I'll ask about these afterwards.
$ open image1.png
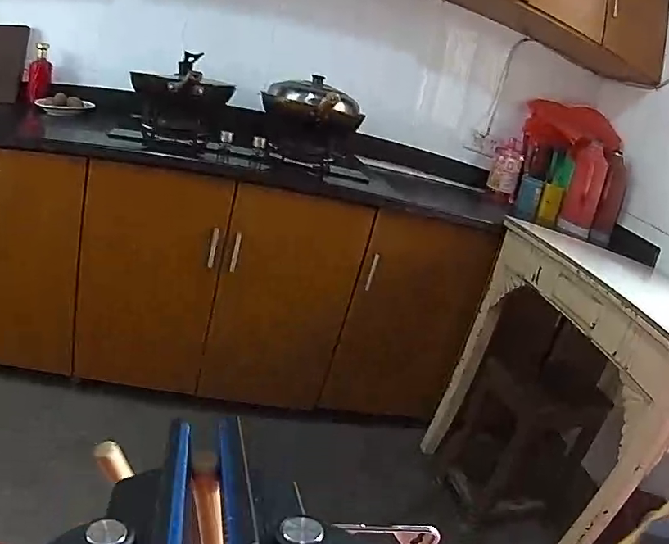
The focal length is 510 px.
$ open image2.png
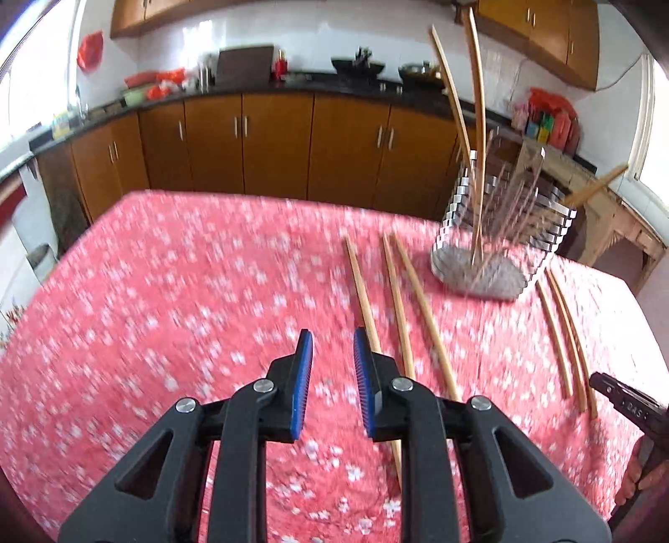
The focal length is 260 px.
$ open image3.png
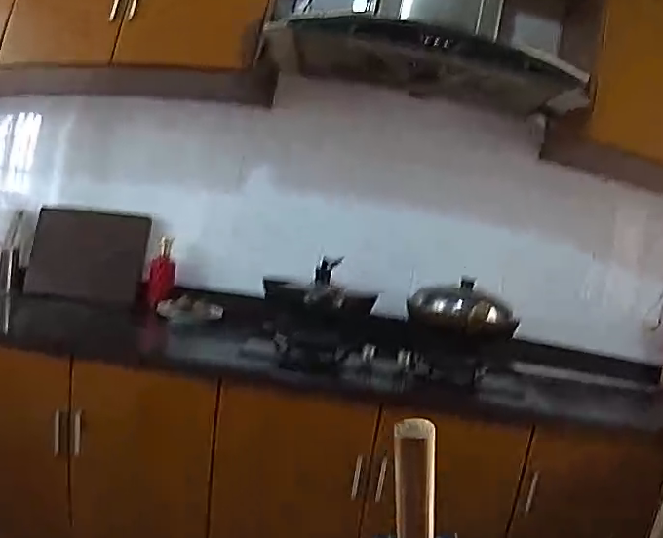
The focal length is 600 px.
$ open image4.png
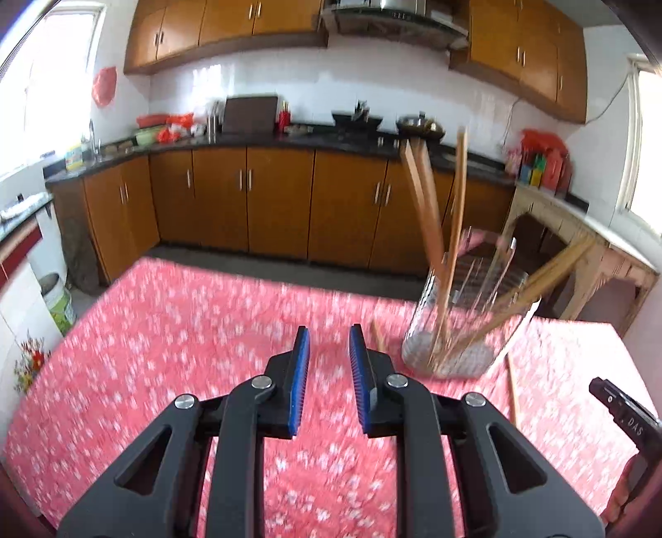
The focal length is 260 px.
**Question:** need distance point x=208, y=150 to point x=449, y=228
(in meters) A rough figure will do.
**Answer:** about 1.5 metres

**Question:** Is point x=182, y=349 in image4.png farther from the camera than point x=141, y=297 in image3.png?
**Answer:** no

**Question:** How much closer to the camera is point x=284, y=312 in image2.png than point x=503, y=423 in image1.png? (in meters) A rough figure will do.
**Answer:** 1.2 metres

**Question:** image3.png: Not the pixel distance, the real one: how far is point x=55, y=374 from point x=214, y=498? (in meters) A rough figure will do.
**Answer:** about 0.5 metres

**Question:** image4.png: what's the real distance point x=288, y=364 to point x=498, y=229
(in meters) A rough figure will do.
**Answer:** about 1.6 metres

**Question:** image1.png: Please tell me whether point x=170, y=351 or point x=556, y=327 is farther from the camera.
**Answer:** point x=556, y=327

